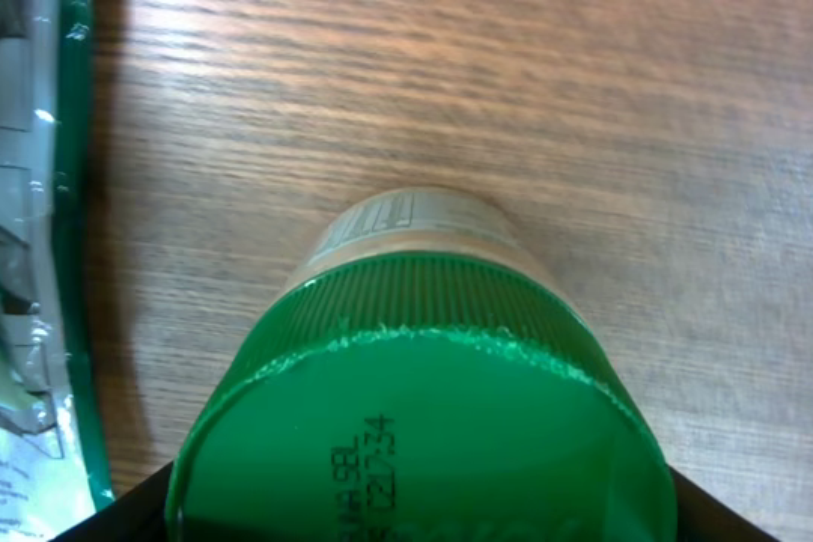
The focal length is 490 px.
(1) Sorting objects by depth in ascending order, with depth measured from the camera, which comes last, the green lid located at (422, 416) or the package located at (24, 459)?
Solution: the package
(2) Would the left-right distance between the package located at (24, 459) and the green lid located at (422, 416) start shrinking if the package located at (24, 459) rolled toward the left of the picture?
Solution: no
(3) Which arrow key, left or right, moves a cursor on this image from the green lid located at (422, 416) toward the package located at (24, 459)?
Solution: left
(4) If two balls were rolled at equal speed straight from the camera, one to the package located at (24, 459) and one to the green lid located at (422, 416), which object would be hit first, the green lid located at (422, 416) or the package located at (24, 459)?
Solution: the green lid
